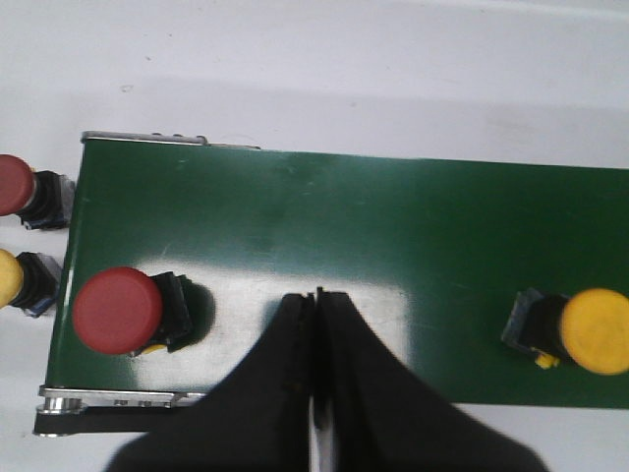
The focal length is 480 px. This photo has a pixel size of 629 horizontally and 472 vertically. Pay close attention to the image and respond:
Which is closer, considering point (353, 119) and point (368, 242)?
point (368, 242)

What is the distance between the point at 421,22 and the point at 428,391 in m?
0.383

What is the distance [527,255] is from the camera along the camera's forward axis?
0.293 metres

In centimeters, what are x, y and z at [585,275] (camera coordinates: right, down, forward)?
(16.2, 3.7, 29.2)

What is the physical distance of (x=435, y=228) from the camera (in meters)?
0.296

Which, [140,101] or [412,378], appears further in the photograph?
[140,101]

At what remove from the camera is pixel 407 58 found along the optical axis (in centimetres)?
39.4

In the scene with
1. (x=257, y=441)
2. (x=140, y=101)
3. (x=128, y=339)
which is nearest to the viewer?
(x=257, y=441)

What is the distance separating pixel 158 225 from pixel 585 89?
0.344m

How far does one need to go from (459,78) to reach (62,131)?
31.5 cm

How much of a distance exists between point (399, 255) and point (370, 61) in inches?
7.07

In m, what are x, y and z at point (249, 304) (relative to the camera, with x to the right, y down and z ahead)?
(-0.039, 0.053, 0.285)

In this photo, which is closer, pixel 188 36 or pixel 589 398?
pixel 589 398

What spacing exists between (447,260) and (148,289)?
0.561 ft

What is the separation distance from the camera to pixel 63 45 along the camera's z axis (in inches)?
15.28

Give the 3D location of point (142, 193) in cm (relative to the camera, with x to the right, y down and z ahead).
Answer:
(-10.5, -1.3, 29.5)

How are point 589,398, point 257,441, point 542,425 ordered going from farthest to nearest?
1. point 542,425
2. point 589,398
3. point 257,441

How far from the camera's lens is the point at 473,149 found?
378mm

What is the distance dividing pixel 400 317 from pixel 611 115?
9.96 inches

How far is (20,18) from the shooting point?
392 mm

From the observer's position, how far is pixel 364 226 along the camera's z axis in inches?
11.63

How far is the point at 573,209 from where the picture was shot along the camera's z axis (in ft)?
0.981

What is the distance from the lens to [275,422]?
0.211 ft
